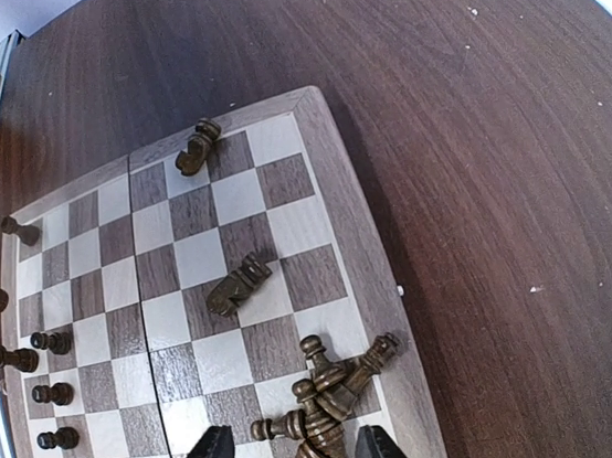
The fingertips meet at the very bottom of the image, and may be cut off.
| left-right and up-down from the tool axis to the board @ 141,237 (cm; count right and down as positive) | [-9.5, -0.1] |
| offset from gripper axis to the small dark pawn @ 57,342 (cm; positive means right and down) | [-15.1, 5.3] |
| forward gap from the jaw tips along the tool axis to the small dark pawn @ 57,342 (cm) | 10.0 |
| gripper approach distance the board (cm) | 14.6 |
